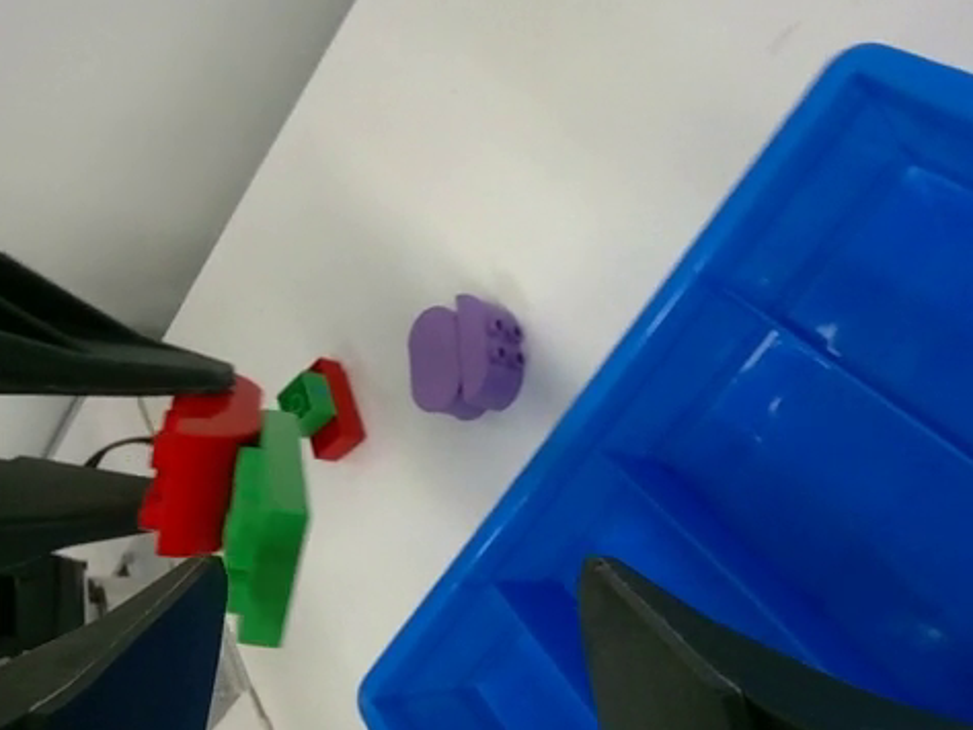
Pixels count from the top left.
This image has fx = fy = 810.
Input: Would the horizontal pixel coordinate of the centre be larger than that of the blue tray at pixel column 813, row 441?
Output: no
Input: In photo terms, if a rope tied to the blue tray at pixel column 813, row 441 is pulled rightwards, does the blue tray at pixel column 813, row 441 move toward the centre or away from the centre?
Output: away from the centre
